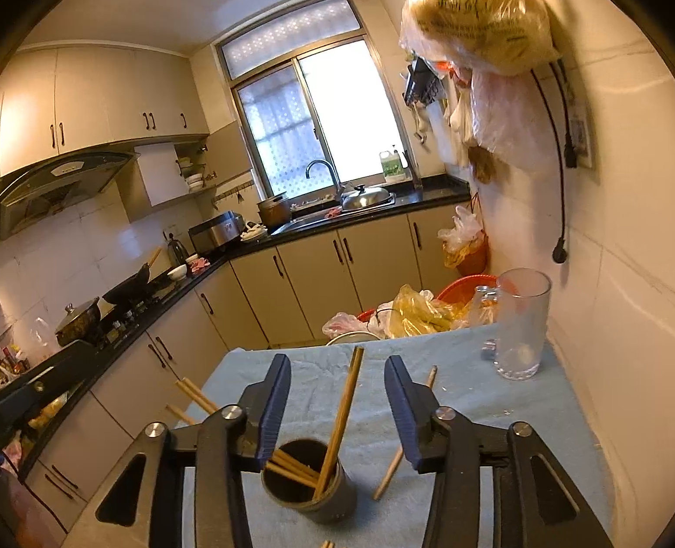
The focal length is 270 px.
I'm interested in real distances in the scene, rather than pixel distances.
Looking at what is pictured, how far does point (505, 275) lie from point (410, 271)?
1.082 metres

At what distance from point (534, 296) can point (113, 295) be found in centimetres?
157.7

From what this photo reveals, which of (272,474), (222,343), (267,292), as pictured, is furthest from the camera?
(267,292)

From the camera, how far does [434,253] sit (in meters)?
1.319

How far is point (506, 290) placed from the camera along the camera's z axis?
0.997 ft

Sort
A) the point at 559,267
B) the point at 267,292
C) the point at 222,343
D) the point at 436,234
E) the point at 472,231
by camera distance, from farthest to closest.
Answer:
the point at 267,292, the point at 222,343, the point at 436,234, the point at 472,231, the point at 559,267

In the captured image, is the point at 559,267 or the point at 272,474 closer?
the point at 272,474

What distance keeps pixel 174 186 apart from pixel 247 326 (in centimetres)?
107.9

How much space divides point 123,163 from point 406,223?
1.515 m

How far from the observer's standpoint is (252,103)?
1769mm

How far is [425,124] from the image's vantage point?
4.672ft

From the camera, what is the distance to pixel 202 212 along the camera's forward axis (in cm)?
206.6

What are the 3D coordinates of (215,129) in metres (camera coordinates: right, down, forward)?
(-0.962, -1.171, 1.755)

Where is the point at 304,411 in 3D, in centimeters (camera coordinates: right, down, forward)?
(-5.4, 22.5, 39.8)

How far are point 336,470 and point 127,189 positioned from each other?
1.874 m

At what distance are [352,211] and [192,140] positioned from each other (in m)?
1.431

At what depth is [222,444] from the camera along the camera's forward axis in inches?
2.31

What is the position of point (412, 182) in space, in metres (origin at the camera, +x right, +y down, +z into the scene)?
(0.502, -0.622, 1.690)

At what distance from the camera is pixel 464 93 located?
565 mm

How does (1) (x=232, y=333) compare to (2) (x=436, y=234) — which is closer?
(2) (x=436, y=234)

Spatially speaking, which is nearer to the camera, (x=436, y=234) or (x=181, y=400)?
(x=181, y=400)

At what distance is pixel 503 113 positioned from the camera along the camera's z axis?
14.88 inches

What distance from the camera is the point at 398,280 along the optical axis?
1.429 m
